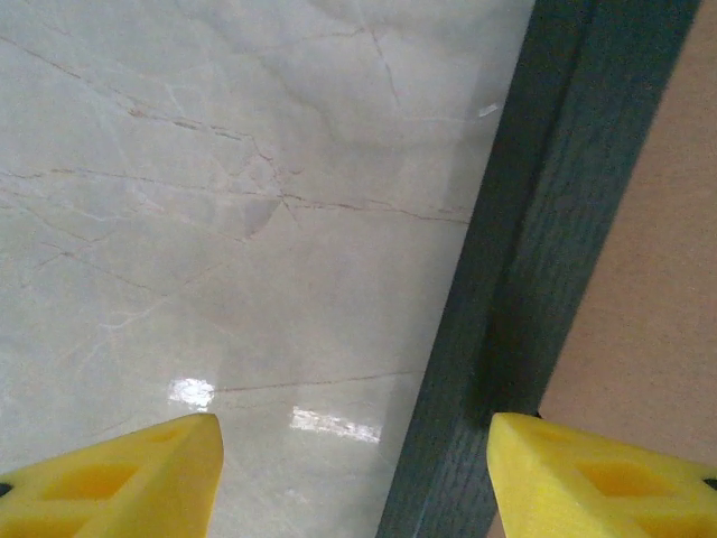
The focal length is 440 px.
depth of the spot at pixel (391, 246)
[A] 7.0 inches
[B] 4.3 inches
=> B
Calculate the distance from the spot at pixel (391, 246) to the spot at pixel (653, 396).
[A] 6.5 inches
[B] 3.6 inches
[C] 2.0 inches
=> B
Next, the distance between the spot at pixel (489, 485) and the spot at pixel (444, 376).
[A] 2.0 inches
[B] 1.1 inches
=> B
Depth ordering question: the spot at pixel (300, 121) in front of the spot at pixel (653, 396) relative to the camera?
[A] No
[B] Yes
=> B
What is the depth value of the spot at pixel (444, 376)?
[A] 4.1 inches
[B] 8.3 inches
=> A
